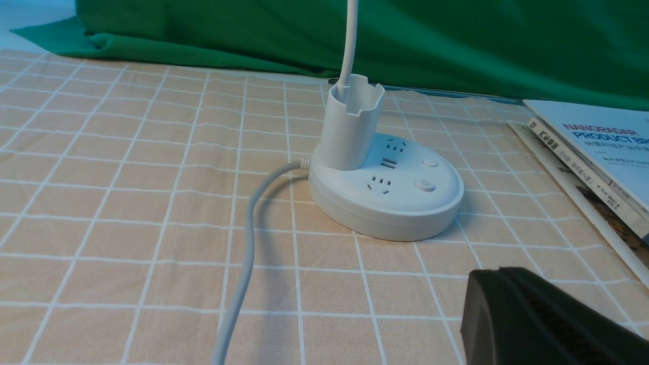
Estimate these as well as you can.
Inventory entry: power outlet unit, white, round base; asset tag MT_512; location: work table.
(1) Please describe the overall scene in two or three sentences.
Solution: A round white device with socket openings and an upright, notched cylinder stands on a tan surface marked with pale lines, and a grey cable runs from it towards the viewer. Green fabric hangs behind the surface, and printed material with a blue and white cover lies at the right. A dark object, possibly part of the gripper, intrudes at the lower right corner.
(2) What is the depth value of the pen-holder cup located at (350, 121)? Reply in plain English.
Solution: Roughly 34.2 cm.
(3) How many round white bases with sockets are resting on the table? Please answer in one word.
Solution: One
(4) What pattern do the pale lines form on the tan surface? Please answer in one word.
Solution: Grid
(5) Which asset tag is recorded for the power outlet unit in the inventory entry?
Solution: Asset tag MT_512
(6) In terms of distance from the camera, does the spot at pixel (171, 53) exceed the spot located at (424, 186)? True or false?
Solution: true
